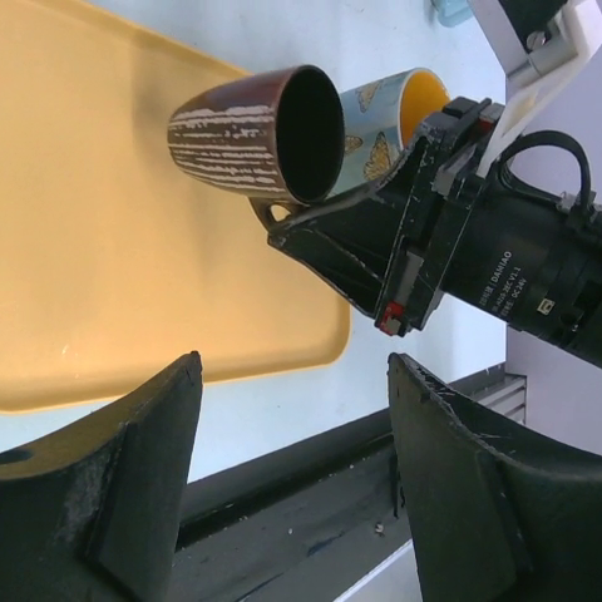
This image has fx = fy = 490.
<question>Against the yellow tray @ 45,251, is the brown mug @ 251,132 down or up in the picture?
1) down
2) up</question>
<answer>2</answer>
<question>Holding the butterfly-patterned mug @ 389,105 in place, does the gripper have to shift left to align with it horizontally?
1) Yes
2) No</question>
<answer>2</answer>
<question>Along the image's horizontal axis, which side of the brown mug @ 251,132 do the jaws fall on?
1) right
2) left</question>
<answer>1</answer>
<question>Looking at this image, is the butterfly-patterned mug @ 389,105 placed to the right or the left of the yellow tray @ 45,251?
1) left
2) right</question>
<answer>2</answer>
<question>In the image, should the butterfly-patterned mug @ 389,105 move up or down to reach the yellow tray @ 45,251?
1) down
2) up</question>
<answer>1</answer>
